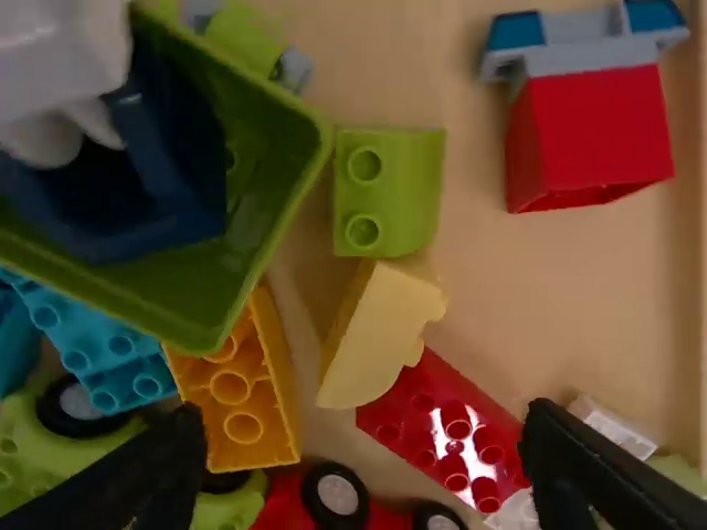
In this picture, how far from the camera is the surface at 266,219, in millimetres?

roughly 115 millimetres

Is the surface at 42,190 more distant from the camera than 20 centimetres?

no

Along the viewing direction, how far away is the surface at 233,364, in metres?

roughly 0.140 metres

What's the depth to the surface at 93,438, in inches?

roughly 5.7 inches

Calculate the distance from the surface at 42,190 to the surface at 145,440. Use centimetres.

roughly 5.1 centimetres

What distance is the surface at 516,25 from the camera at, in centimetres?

roughly 11.3 centimetres

